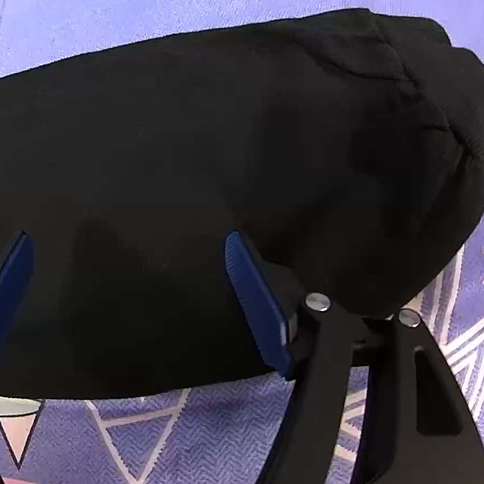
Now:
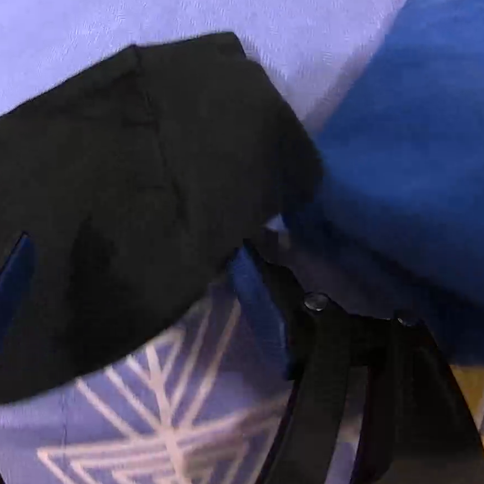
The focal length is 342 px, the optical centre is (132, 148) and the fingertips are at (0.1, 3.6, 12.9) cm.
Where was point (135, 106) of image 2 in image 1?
[376, 72]
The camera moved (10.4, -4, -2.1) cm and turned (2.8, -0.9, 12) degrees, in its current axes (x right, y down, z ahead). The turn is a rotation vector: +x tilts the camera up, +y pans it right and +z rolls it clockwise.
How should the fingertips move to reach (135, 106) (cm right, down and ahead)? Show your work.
Match in image 1: (376, 72)
Lens distortion: too large to triangulate
Depth by eye ≈ 15.4 cm
Right of the camera = (x − centre x) × depth / focal length = (135 − 132) × 15.4 / 342 = 0.1 cm
Down from the camera = (y − centre y) × depth / focal length = (106 − 148) × 15.4 / 342 = -1.9 cm
Offset = (right, down, depth) − fingertips = (0.1, -1.9, 15.4) − (0.1, 3.6, 12.9) = (0.0, -5.5, 2.5) cm
Would closing now pinch that exact spot? no
